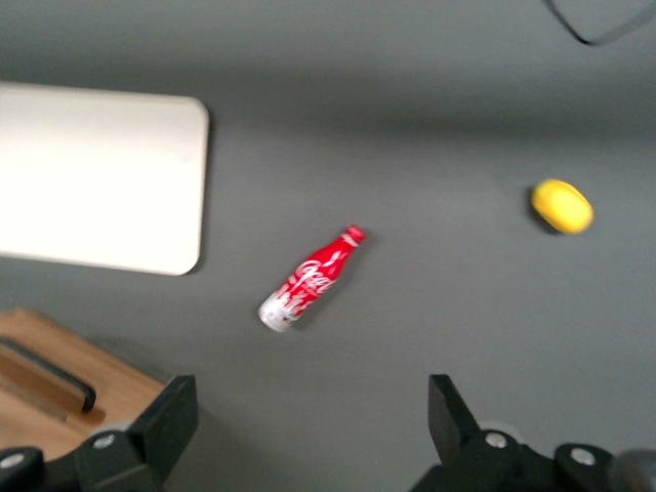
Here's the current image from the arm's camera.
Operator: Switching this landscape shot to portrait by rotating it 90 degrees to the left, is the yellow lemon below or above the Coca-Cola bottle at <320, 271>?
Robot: above
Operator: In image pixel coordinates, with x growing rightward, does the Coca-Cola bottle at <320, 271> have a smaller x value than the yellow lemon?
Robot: yes
